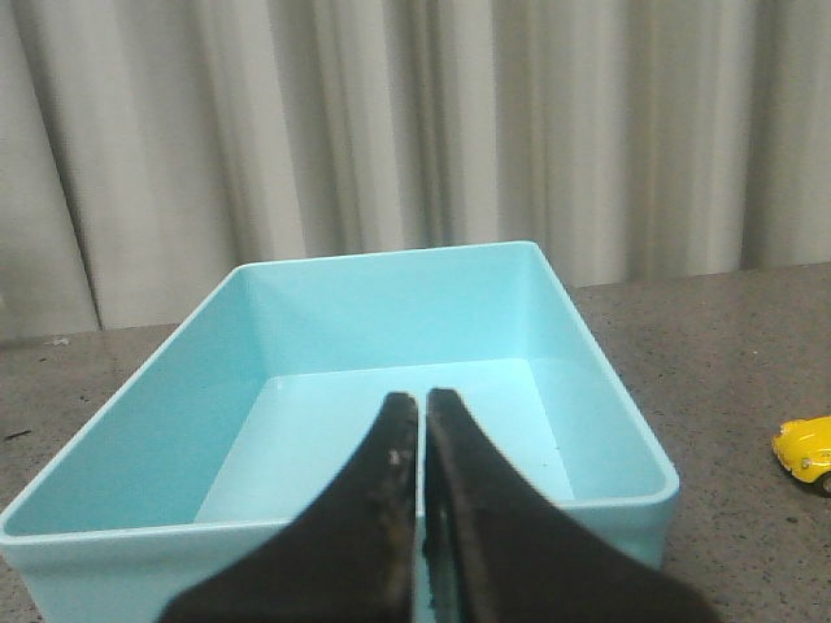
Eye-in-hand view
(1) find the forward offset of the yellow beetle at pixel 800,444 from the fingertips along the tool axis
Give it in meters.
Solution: 0.216m.
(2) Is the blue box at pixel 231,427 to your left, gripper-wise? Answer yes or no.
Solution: Yes.
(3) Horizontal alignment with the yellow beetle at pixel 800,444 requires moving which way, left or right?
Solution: Right.
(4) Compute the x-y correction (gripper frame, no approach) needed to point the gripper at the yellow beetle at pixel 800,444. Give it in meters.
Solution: Right: 0.224m, down: 0.144m.
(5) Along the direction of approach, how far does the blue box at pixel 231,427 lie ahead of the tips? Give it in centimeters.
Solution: 28.5cm.
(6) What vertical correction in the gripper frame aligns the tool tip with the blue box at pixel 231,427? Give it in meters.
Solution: Down: 0.175m.
